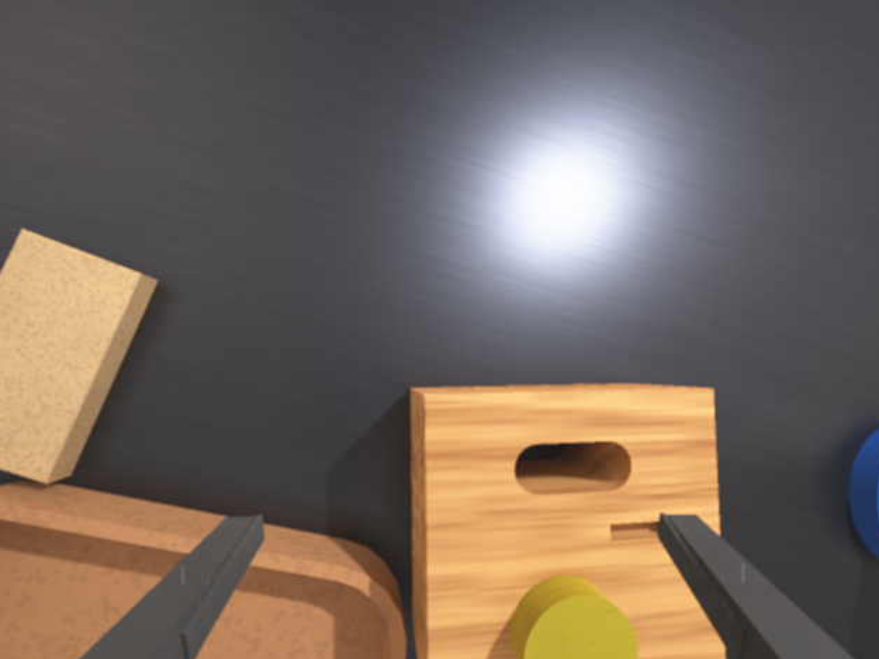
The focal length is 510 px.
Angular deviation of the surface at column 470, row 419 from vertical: 90°
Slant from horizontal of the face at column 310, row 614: 0°
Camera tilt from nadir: 9°
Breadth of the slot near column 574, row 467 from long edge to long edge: 0.8 inches
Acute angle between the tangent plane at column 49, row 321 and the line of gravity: 90°
